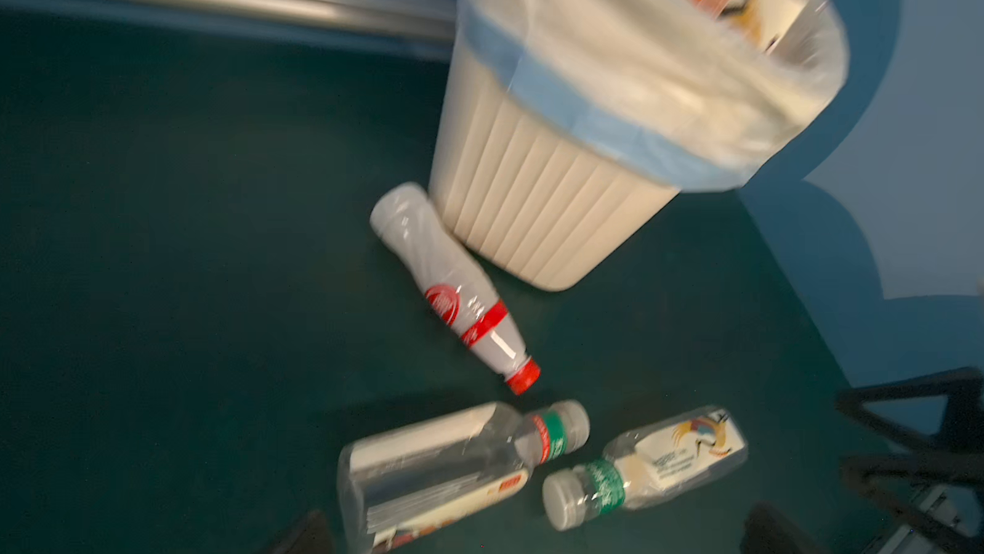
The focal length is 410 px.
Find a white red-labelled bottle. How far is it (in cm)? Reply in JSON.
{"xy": [454, 285], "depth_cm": 36.8}
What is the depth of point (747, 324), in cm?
59.0
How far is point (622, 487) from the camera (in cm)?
35.0
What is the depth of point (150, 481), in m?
0.270
